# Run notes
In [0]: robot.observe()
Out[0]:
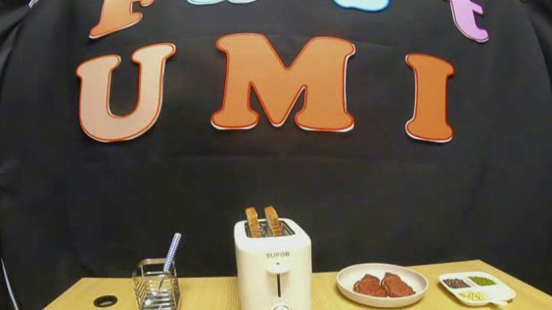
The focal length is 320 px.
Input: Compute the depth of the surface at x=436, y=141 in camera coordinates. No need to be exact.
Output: ~32 inches
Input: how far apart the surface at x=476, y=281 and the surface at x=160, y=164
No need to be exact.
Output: ~30 inches
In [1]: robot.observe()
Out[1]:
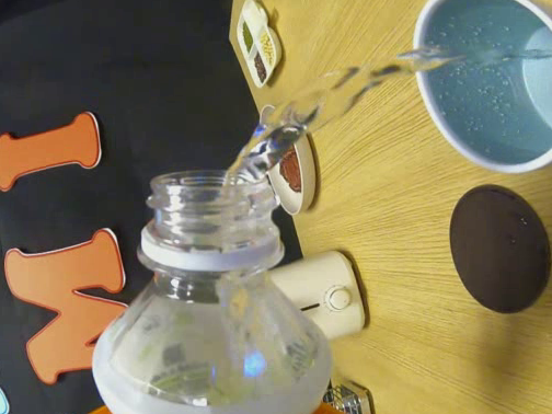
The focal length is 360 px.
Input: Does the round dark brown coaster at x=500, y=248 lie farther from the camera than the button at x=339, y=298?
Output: No
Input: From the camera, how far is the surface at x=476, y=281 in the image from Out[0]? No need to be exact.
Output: ~21 inches
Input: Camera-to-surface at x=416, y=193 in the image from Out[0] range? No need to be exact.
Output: ~31 inches
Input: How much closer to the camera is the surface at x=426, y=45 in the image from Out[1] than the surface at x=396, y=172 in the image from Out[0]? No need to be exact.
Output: 26 inches
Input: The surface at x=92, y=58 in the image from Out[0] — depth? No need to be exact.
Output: ~29 inches
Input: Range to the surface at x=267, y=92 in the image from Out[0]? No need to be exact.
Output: ~30 inches
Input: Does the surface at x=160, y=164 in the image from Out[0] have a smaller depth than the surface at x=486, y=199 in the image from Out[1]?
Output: No
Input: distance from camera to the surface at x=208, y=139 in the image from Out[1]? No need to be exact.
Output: ~29 inches
